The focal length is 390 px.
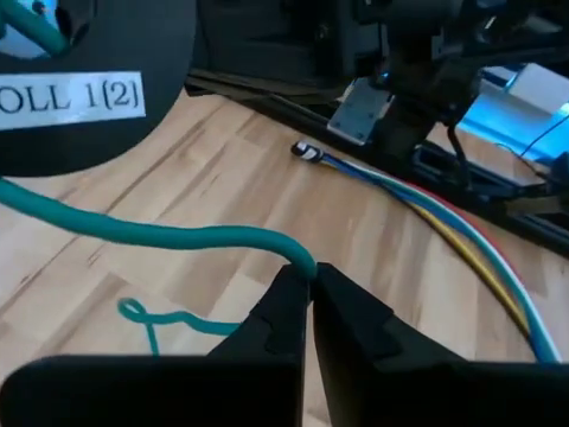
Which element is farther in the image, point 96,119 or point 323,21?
point 323,21

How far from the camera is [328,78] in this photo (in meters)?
0.124

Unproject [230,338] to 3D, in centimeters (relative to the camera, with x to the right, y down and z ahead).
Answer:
(-0.9, 2.1, 6.4)

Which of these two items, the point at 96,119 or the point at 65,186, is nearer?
the point at 96,119

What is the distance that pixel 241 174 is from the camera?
1.354 feet

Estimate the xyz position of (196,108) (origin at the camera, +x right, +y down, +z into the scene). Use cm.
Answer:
(-10.9, -12.8, 46.6)

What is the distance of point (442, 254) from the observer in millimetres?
415

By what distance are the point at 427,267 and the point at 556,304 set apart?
0.473 ft

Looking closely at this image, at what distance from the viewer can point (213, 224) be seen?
0.360 meters

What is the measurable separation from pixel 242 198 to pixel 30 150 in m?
0.323

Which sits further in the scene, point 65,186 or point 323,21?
point 65,186

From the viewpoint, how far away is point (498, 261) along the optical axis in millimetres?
417

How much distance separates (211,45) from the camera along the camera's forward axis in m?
0.111

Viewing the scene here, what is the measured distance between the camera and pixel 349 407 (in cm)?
6.7

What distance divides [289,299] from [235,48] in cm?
7.8

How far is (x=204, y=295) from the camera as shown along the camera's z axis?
31.1 cm

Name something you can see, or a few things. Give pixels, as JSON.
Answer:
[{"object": "cord", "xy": [178, 233]}]

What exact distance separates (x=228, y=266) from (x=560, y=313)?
0.344m
